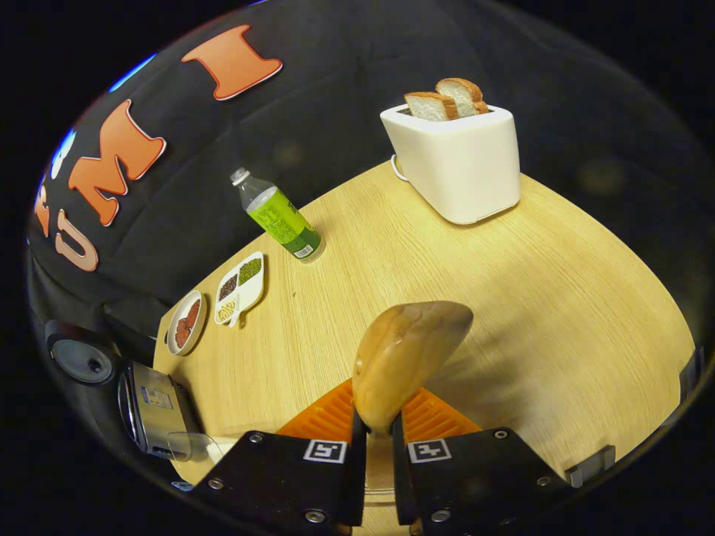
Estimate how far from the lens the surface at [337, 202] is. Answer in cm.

50 cm

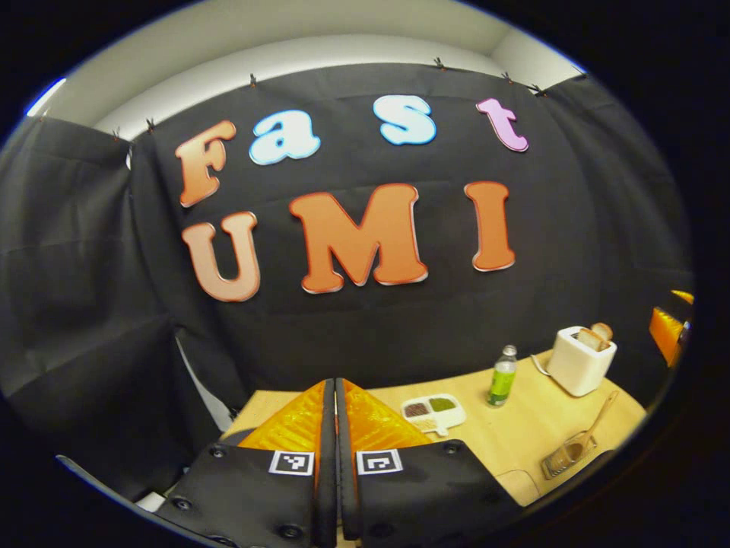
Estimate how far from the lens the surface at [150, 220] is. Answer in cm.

68 cm

